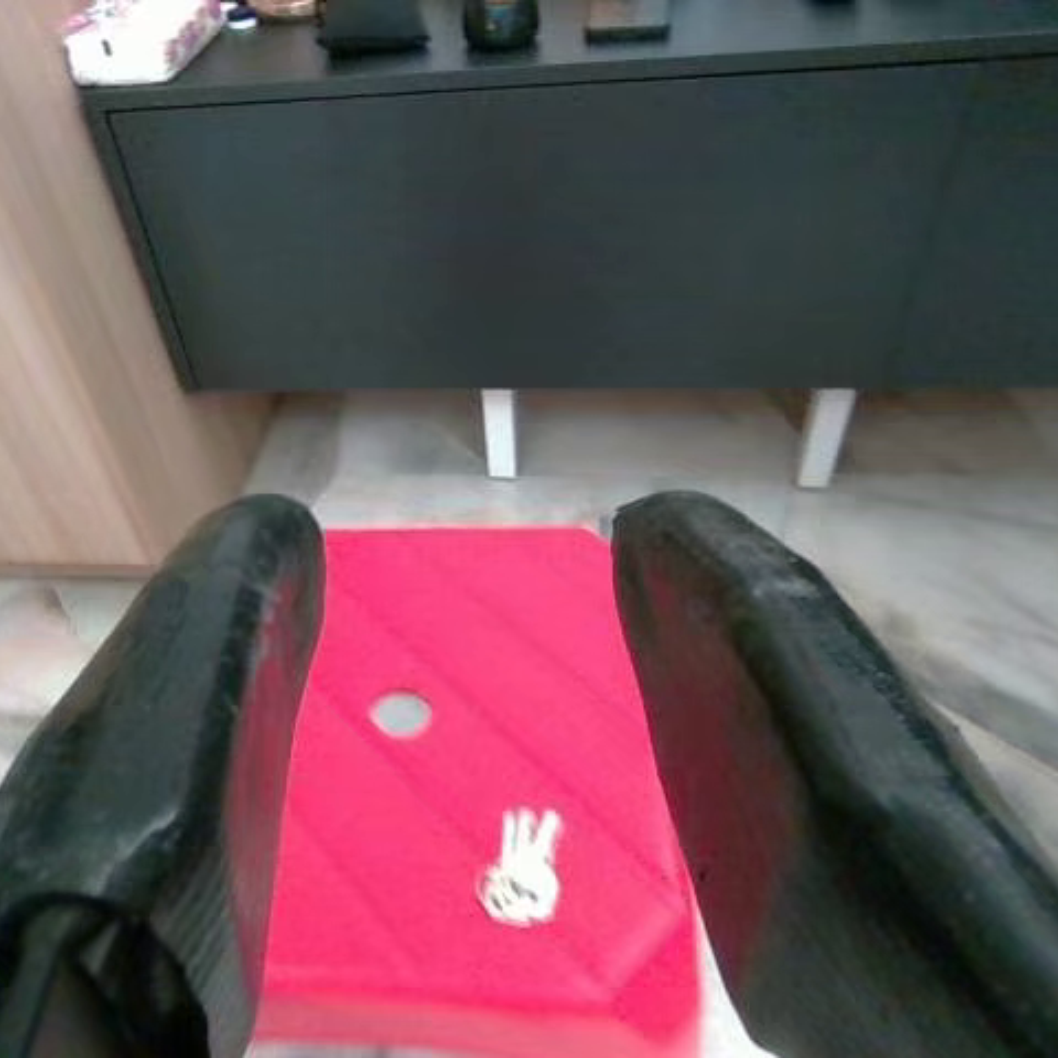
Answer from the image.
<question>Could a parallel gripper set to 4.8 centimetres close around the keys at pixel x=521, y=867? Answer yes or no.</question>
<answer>Yes.</answer>
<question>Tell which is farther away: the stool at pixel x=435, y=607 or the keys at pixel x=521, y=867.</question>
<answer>The stool.</answer>
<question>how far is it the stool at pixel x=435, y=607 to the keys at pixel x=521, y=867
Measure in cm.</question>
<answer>About 15.7 centimetres.</answer>
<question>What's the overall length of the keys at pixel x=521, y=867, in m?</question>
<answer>About 0.050 metres.</answer>
